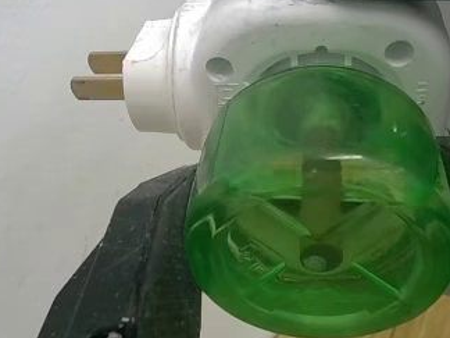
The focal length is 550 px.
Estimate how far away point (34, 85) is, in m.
0.22
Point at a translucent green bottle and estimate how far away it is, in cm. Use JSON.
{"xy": [324, 230], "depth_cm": 7.7}
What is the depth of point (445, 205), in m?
0.07
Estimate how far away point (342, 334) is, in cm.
8.6
